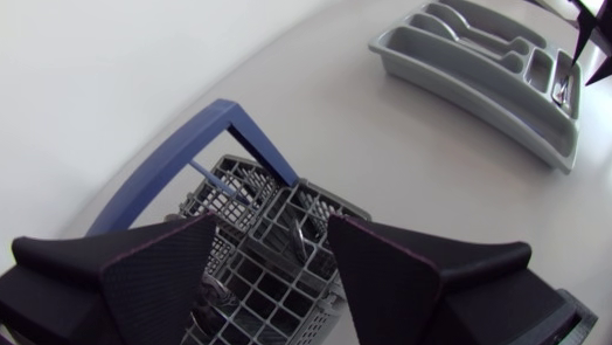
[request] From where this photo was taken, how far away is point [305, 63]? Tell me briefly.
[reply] 496 mm or so.
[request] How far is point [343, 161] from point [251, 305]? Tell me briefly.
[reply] Roughly 230 mm in a straight line.
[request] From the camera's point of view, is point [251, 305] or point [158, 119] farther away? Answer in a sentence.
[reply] Point [158, 119], it's more distant.
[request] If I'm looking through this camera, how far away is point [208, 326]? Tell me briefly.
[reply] Approximately 148 mm.
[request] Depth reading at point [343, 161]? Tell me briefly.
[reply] Around 344 mm.
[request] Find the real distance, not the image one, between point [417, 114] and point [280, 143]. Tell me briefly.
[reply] approx 207 mm
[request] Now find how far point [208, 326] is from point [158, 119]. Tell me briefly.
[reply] Around 506 mm, point to point.
